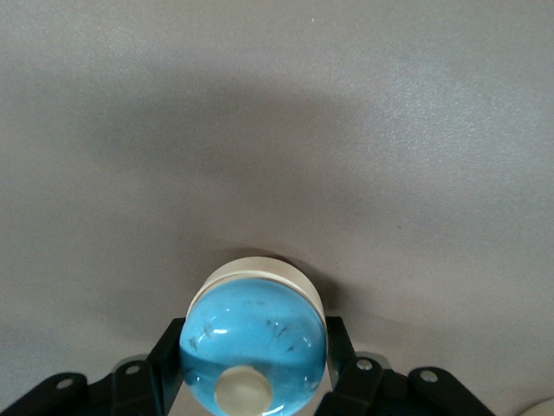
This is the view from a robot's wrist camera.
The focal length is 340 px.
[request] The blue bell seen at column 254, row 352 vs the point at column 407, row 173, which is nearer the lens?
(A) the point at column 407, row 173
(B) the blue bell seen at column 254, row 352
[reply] B
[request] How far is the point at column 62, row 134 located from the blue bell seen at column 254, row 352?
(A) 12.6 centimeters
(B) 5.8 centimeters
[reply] A
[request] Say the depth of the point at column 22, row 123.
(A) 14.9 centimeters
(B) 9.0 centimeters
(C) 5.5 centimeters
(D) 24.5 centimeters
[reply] A
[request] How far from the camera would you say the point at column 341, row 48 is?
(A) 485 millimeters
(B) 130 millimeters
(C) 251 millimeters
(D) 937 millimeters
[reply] B
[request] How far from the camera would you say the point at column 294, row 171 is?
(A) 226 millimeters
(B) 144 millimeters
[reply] B
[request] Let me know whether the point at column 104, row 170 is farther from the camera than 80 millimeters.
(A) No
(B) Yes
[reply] B
